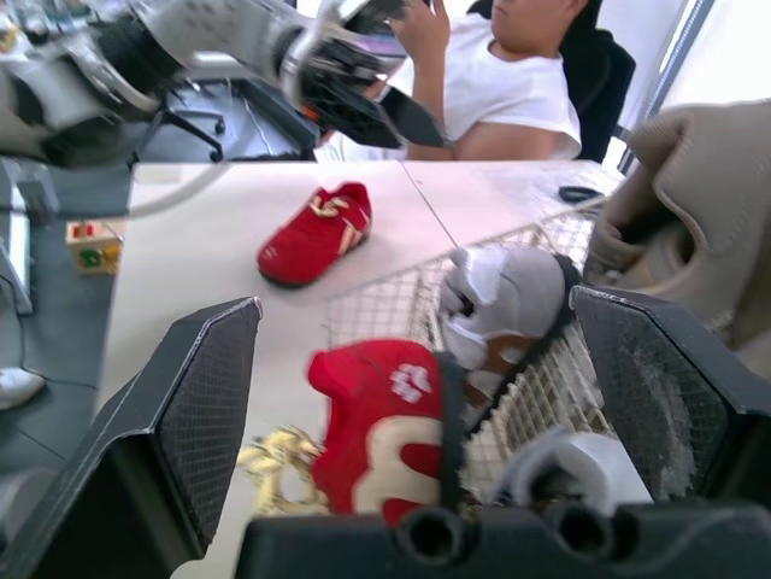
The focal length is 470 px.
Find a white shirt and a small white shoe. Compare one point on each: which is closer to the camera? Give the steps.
White shirt: pixel (488, 89), depth ≈ 90.3 cm
Small white shoe: pixel (19, 385), depth ≈ 108.9 cm
Comparison: 90.3 < 108.9
Closer: white shirt
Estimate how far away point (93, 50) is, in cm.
31.5
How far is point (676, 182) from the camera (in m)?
0.164
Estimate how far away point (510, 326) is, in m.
0.247
